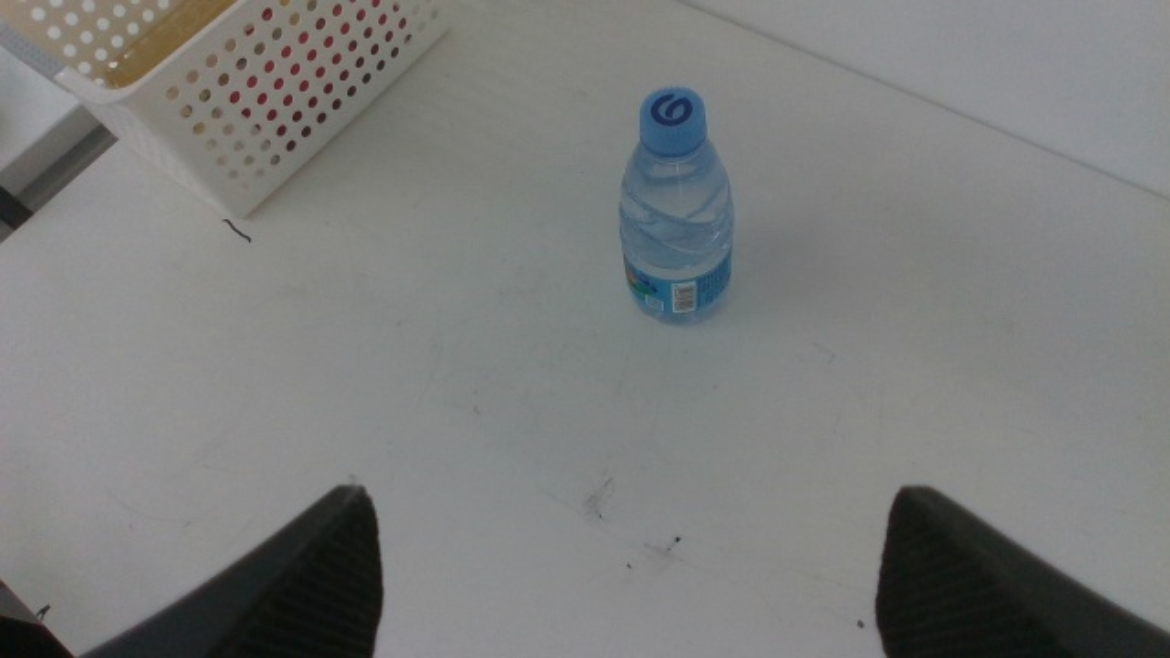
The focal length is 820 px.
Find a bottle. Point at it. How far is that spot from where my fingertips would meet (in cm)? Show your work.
Where the fingertips would meet: at (623, 556), depth ≈ 11.9 cm
Bottle: at (677, 211), depth ≈ 42.9 cm
Ahead = object depth - fingertip depth = 42.9 - 11.9 = 31.0 cm
Right of the fingertips ≈ 4.7 cm
Down from the fingertips ≈ -9.6 cm
Total distance = √(ahead² + right² + down²) = √(31.0² + 4.7² + (-9.6)²) = 32.8 cm
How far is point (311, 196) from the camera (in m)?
0.61
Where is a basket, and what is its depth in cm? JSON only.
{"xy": [249, 97], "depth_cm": 54.4}
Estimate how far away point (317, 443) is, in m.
0.51
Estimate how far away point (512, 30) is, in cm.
68.4
